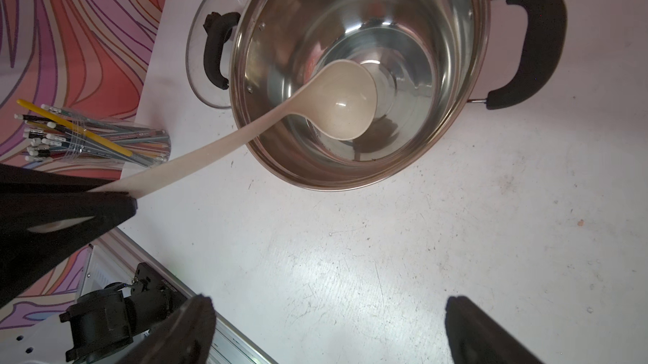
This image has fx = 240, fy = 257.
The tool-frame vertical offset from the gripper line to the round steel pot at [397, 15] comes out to 4.6 in up.
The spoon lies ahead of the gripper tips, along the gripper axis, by 8.4 in.
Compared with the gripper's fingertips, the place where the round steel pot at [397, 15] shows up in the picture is higher.
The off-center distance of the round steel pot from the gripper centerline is 3.0 in right.
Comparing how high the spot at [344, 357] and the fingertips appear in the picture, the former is lower.
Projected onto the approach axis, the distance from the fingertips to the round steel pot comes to 11.5 in.
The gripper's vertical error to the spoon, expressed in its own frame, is 1.4 in up.
